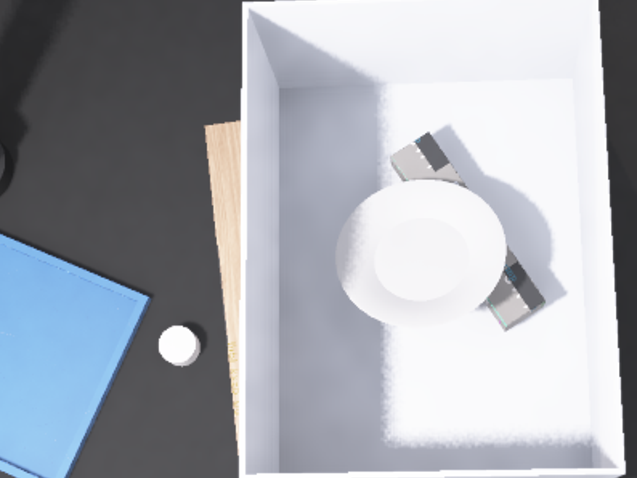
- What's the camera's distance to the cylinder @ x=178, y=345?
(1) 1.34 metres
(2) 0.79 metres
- (1) 1.34 metres
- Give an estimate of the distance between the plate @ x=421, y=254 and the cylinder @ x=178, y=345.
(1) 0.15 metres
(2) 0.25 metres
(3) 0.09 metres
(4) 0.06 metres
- (2) 0.25 metres
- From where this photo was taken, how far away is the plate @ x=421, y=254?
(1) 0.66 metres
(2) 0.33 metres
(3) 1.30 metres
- (3) 1.30 metres
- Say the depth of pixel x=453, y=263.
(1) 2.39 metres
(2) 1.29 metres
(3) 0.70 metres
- (2) 1.29 metres
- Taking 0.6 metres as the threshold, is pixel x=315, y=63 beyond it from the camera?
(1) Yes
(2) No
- (1) Yes
